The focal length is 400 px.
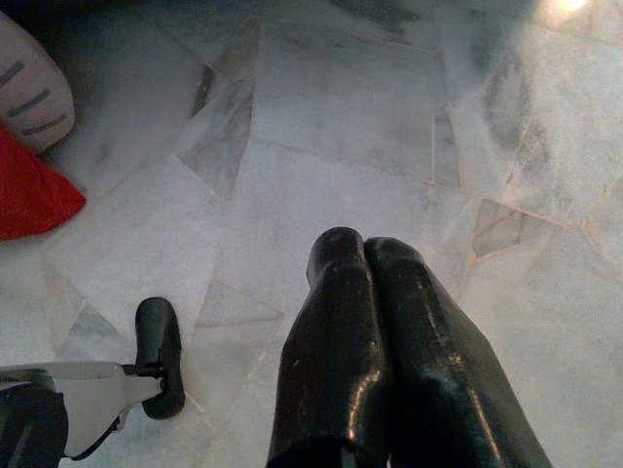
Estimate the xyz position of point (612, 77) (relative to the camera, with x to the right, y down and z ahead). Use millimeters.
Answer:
(529, -267, 683)

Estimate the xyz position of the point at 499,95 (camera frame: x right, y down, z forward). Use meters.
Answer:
(0.336, -0.240, 0.691)

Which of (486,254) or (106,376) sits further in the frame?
(486,254)

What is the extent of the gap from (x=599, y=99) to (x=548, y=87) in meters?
0.087

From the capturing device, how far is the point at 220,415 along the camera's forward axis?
2.110 feet

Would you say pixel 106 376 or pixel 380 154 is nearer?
pixel 106 376

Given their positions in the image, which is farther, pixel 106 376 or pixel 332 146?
pixel 332 146

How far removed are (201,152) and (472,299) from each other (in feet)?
1.759

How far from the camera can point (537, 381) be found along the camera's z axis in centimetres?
63.1

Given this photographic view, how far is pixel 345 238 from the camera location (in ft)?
0.292

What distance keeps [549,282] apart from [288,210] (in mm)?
451

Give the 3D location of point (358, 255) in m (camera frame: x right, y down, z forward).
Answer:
(0.010, 0.005, 0.079)

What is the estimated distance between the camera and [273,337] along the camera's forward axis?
2.146 feet

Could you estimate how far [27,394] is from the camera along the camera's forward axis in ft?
1.073

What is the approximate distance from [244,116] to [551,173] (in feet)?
1.787

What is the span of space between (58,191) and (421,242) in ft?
2.080

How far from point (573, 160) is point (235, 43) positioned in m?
0.641

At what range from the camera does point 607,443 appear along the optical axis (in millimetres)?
614

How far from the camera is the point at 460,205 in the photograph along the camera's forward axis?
2.196 feet

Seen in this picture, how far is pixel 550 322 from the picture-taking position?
640 mm

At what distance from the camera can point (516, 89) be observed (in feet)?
2.266
